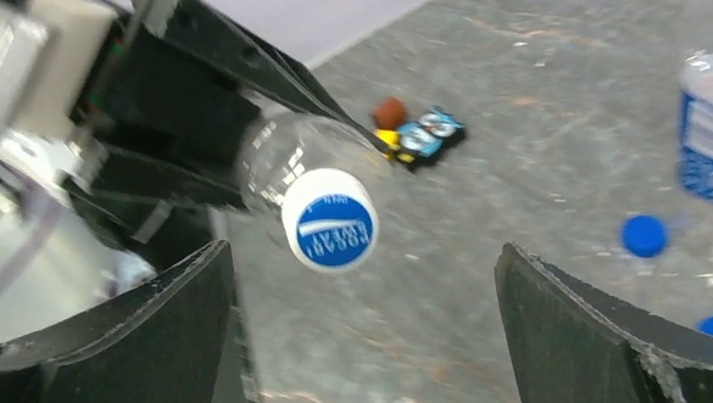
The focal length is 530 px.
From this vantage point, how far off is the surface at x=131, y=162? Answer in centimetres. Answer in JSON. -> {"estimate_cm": 22.1}
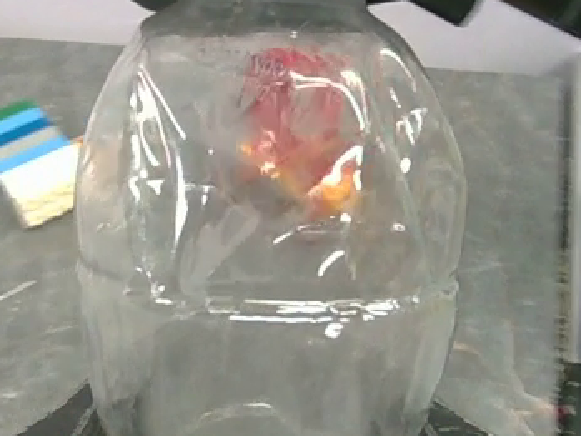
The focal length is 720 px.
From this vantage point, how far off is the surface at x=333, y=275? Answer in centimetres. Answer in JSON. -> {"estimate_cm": 8.2}
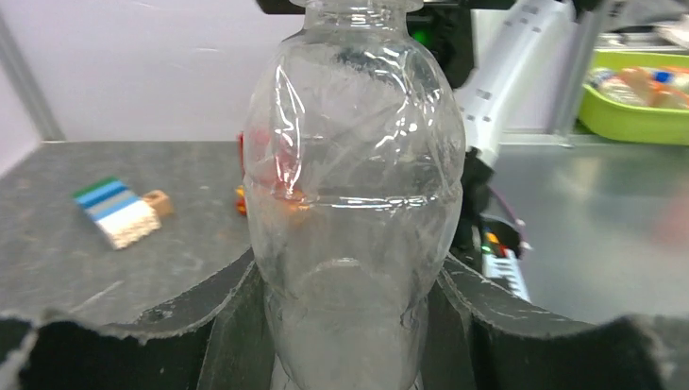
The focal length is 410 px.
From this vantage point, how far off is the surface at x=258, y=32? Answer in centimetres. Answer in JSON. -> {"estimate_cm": 69.6}
